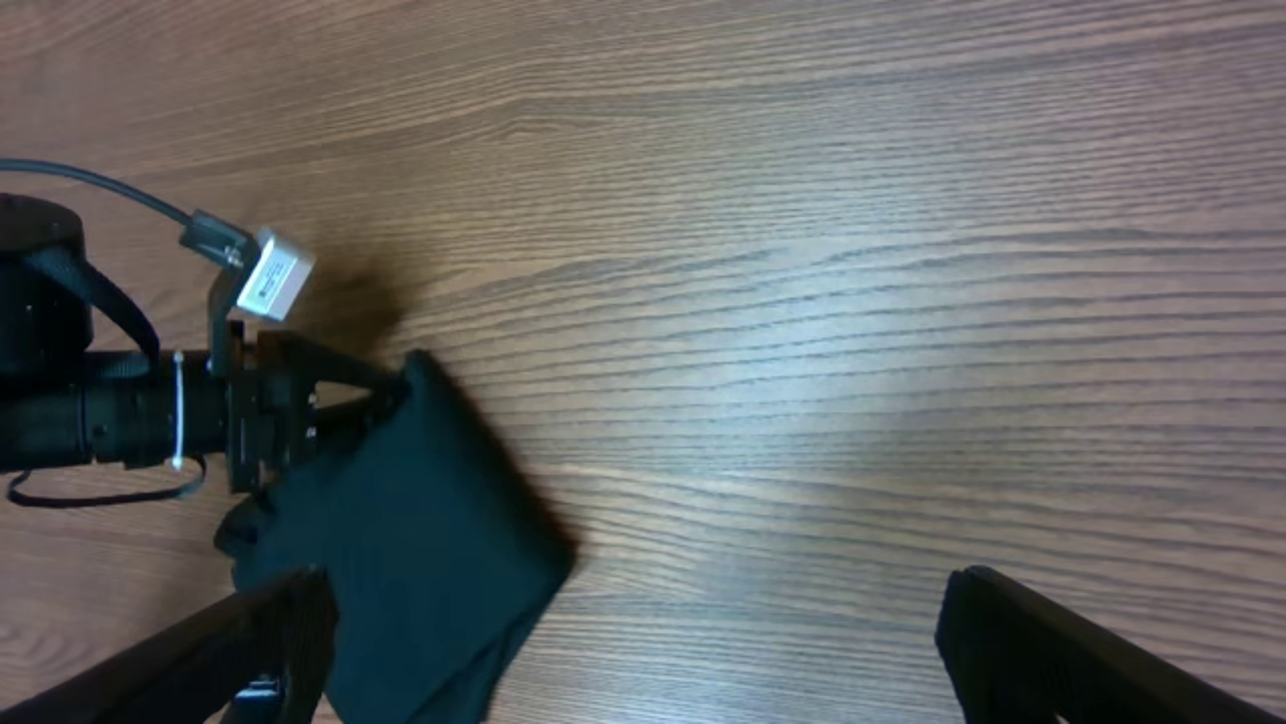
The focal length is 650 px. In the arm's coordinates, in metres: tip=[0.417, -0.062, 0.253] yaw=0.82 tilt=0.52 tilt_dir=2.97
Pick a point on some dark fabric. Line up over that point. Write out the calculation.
Dark fabric: at (408, 511)
Going straight down, the gripper lands at: (790, 427)
Error right in the picture ≈ -0.225 m
Error up in the picture ≈ -0.057 m
Picture right, in the arm's axes = (cos(yaw), sin(yaw)) = (cos(0.82), sin(0.82)) = (0.682, 0.731)
Picture up, in the arm's axes = (-sin(yaw), cos(yaw)) = (-0.731, 0.682)
Move = error right × picture right + error up × picture up = -0.225 × (0.682, 0.731) + (-0.057) × (-0.731, 0.682) = (-0.112, -0.203) m
Target = tip + move = (0.417, -0.062) + (-0.112, -0.203) = (0.305, -0.265) m
Distance to move = √((-0.112)² + (-0.203)²) = 0.232 m
Lined up already (within 0.02 m)? 0.232 ≥ 0.02, so no
